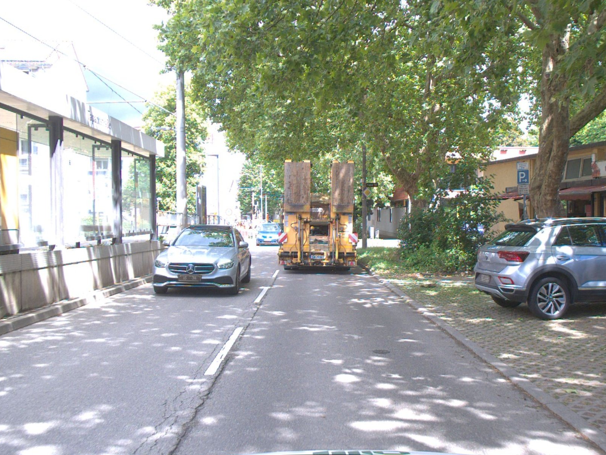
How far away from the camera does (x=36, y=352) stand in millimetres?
7675

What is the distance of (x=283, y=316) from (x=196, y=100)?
17.4 meters

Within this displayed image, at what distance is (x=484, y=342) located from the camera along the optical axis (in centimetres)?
822

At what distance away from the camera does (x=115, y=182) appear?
49.3 ft

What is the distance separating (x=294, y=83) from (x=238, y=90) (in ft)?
50.8

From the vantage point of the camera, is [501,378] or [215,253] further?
[215,253]

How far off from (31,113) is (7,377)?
582 centimetres

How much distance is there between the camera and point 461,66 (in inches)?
331

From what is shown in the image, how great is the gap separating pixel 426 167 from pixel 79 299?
13.2 m

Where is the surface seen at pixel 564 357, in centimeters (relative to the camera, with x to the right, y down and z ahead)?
(312, 148, 717)

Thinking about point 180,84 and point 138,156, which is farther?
point 180,84

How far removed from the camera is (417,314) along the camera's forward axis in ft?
36.3

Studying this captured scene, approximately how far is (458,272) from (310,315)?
346 inches

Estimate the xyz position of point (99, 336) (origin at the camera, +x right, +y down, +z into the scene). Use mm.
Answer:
(-2809, 1441, 8607)

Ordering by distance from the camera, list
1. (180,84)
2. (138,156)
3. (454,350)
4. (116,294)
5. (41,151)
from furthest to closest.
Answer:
(180,84), (138,156), (116,294), (41,151), (454,350)

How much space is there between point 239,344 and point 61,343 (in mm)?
2340

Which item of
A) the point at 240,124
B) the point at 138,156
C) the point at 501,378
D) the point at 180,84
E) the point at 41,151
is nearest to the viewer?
the point at 501,378

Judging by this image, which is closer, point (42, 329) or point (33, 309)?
point (42, 329)

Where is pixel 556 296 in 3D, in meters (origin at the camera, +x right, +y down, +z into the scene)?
(4.08, 1.05, 9.66)

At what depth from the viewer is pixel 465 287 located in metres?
15.0

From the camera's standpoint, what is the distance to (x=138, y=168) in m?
16.9

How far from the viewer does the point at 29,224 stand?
10.3 m

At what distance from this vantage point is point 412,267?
63.6ft
